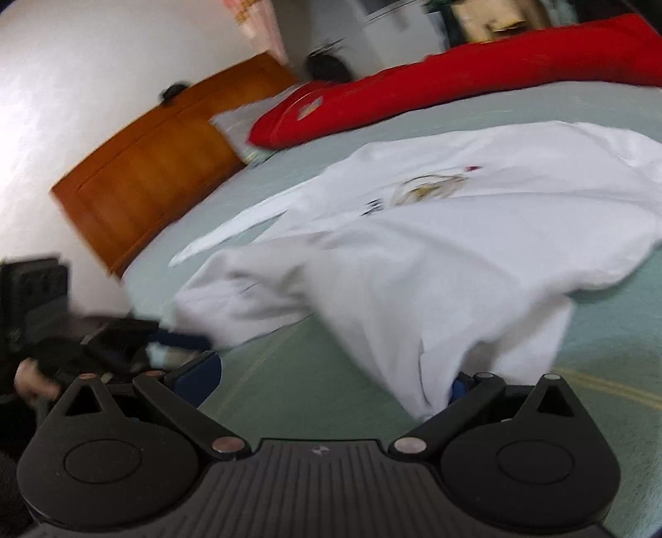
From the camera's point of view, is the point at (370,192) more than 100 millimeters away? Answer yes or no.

yes

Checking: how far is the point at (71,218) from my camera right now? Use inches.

38.9 inches

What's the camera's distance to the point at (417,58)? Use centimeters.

188.4 centimeters

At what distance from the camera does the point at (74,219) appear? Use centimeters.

99.8 centimeters

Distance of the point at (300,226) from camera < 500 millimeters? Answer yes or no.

yes

